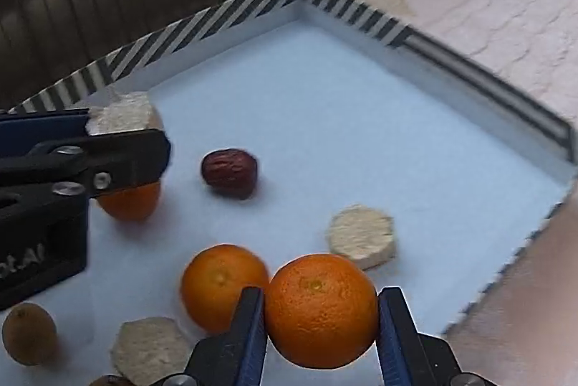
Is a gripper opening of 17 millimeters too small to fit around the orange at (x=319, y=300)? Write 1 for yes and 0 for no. 1
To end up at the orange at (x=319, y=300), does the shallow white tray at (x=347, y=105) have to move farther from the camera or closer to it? closer
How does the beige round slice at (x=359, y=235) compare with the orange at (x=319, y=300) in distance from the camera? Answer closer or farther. farther
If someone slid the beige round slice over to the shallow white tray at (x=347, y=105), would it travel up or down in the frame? up
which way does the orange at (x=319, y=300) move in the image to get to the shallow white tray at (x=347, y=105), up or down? up
